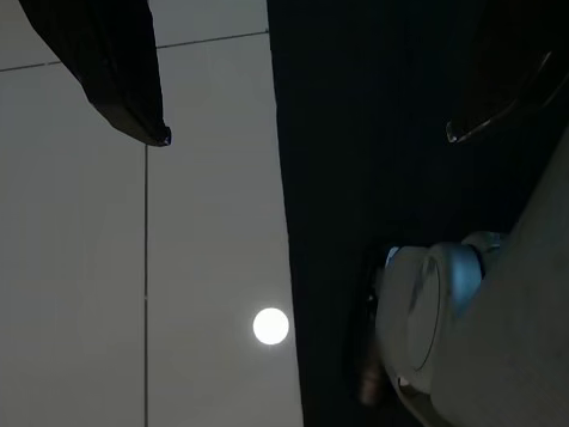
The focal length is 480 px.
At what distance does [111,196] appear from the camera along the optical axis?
1.289 feet

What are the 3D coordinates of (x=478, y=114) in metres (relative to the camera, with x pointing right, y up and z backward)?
(0.040, 0.021, -0.098)

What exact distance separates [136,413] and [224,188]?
17.9 cm

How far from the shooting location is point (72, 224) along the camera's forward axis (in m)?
0.391

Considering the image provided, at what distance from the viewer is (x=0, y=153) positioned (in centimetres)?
42.0

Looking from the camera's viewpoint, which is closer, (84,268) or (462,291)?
(462,291)

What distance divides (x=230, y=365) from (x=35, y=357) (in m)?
0.156

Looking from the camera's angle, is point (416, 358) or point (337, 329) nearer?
point (416, 358)

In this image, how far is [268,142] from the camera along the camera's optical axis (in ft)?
1.271

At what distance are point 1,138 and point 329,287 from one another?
0.329 metres

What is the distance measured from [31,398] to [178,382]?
0.381ft

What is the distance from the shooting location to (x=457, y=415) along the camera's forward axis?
19.1 centimetres

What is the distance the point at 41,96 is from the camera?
0.431 meters

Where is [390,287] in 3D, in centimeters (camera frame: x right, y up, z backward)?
(6.4, -4.4, -29.1)

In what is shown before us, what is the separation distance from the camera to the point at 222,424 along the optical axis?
1.095 ft

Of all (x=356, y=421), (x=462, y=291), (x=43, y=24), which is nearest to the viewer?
(x=43, y=24)

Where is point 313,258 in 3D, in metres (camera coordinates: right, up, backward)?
(0.021, -0.033, -0.356)

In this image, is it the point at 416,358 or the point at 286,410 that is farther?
the point at 286,410

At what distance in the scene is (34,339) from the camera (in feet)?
1.209

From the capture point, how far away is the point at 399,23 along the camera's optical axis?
0.401 m

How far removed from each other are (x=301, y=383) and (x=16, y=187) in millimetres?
296

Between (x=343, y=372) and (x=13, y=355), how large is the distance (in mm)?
255

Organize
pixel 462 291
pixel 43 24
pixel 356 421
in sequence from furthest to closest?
pixel 356 421
pixel 462 291
pixel 43 24
